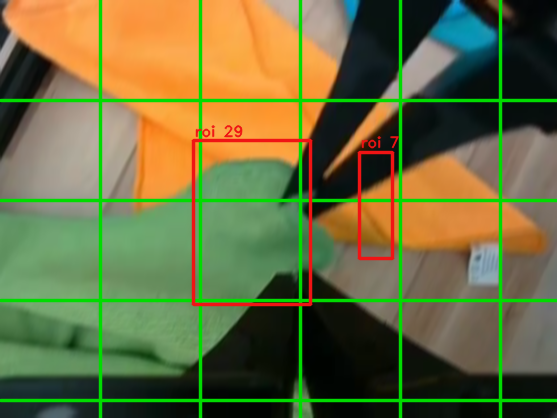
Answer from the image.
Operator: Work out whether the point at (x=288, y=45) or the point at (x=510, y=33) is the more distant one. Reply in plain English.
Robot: The point at (x=288, y=45) lies farther out.
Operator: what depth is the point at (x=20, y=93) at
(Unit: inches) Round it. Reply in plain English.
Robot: I'd estimate 12 inches.
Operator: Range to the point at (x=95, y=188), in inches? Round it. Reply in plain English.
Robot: It's about 13 inches away.
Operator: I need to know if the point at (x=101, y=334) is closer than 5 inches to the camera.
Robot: No
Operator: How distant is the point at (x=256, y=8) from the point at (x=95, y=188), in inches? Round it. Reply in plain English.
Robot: Best guess: 7 inches.
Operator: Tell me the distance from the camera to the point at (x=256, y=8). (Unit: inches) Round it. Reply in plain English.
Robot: Roughly 13 inches from the viewpoint.
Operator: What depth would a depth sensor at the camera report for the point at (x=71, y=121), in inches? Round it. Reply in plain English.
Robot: The camera is 13 inches from the point at (x=71, y=121).
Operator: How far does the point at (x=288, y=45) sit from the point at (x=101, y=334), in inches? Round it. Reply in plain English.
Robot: It's about 10 inches.
